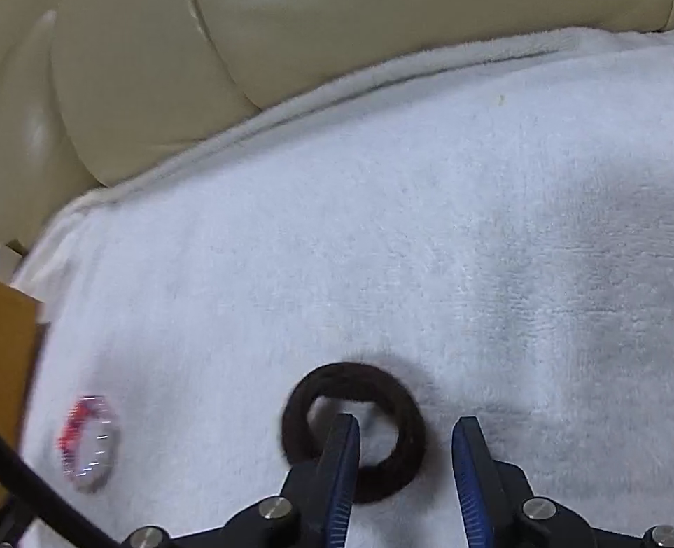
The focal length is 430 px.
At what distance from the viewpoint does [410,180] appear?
0.177m

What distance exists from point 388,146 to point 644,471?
169 millimetres

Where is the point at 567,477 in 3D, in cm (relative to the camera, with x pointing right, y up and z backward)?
(6.1, -5.4, -9.4)

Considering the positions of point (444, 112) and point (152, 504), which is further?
point (444, 112)

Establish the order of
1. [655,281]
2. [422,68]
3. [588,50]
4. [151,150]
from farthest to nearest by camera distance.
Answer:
[151,150] > [422,68] > [588,50] > [655,281]

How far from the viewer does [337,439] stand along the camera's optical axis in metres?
0.106

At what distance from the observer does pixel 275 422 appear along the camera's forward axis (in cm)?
14.5

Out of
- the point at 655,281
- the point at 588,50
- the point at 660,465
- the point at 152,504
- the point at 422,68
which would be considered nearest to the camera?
the point at 660,465

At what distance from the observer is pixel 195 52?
247mm

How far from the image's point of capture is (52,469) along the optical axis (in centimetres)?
20.3

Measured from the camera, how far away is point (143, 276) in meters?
0.243

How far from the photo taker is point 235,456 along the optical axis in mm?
146

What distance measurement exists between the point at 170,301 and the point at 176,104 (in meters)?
0.151

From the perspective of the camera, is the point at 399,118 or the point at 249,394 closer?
the point at 249,394

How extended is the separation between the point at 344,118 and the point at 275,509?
0.203 m

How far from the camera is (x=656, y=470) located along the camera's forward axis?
81mm

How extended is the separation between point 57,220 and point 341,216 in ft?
1.276

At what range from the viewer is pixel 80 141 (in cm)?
36.0

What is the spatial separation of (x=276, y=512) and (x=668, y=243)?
0.454 ft

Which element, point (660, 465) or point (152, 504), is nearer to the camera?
point (660, 465)

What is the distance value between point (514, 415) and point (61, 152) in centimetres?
49.1

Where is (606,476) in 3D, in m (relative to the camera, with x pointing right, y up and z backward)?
(0.070, -0.053, -0.088)

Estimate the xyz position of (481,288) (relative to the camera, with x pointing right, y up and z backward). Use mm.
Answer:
(47, -4, -136)
